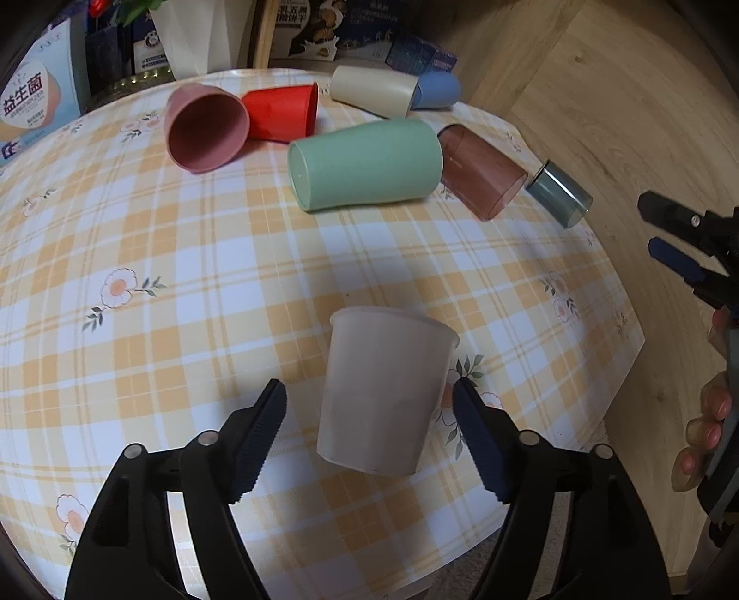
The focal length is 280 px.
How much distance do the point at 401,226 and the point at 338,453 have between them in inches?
7.19

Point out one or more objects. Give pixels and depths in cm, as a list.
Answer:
- checked tablecloth (185, 259): 15.7 cm
- pale beige cup (384, 393): 9.2 cm

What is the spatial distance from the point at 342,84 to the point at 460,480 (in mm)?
416

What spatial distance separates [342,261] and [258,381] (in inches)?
3.81

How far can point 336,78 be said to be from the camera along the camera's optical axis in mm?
269

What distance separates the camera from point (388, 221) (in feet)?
0.733

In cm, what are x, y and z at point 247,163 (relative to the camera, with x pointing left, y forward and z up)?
(10.4, 20.9, 12.5)

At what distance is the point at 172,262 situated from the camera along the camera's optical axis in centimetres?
15.4

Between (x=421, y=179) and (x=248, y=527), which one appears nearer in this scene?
(x=248, y=527)

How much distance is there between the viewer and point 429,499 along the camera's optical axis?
0.138 meters

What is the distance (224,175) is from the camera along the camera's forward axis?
19.7 centimetres

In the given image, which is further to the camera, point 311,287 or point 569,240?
point 569,240

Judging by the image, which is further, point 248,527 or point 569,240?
point 569,240

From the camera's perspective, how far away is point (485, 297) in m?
0.220

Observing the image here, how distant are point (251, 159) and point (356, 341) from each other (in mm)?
209

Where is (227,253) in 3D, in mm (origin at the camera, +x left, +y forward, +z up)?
(92, 169, 35)

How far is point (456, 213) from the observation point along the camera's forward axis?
0.849 ft

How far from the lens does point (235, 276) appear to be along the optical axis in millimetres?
164
